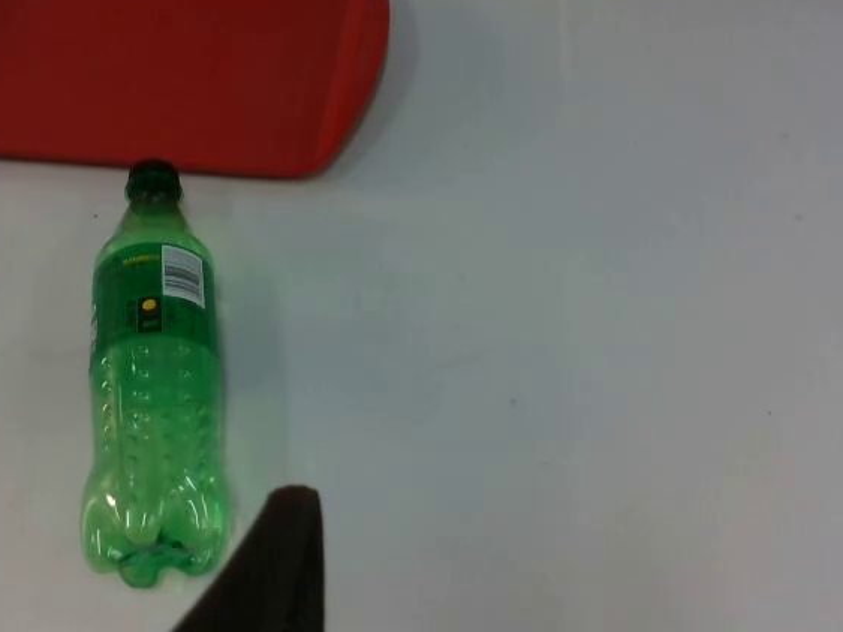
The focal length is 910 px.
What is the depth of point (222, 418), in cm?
46.3
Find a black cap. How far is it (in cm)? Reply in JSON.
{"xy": [151, 178], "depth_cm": 51.6}
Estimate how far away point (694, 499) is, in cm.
42.9
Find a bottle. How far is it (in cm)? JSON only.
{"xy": [156, 512], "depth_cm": 38.6}
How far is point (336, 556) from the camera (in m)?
0.414
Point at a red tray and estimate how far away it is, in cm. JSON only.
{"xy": [229, 59], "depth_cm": 65.2}
